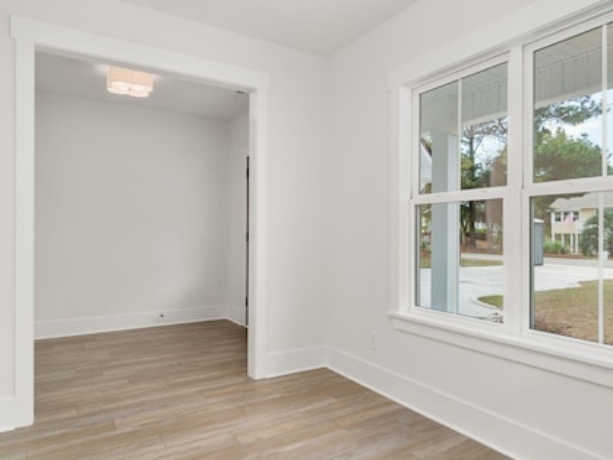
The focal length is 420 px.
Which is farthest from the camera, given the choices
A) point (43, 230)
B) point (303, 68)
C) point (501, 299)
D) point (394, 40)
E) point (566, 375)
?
point (43, 230)

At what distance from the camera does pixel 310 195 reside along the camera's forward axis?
12.7 feet

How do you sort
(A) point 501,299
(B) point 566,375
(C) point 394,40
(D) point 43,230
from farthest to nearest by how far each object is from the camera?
(D) point 43,230 > (C) point 394,40 > (A) point 501,299 > (B) point 566,375

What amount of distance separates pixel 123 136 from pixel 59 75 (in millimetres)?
1125

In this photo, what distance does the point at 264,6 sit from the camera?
304 centimetres

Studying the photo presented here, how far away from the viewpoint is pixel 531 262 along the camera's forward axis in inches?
94.8

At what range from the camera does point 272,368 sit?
11.9 feet

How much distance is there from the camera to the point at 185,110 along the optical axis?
561cm

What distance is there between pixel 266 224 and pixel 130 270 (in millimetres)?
2722

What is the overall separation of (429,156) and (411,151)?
0.14 meters

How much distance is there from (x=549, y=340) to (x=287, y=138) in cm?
251

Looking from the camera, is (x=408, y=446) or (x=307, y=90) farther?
(x=307, y=90)

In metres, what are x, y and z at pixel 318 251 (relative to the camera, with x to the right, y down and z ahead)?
(0.11, 0.20, 3.91)

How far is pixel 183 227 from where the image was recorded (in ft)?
19.0

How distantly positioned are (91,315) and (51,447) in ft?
9.85

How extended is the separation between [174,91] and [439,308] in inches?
148

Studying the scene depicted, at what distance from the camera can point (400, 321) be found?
10.3ft

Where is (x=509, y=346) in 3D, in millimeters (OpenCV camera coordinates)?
(1149, 656, 2380)

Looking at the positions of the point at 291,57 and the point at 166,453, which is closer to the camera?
the point at 166,453

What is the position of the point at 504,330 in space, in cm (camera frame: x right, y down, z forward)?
(117, 59, 250)

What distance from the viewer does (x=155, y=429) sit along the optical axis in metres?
2.62

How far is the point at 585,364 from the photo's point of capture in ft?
6.69

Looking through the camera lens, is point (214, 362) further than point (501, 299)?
Yes
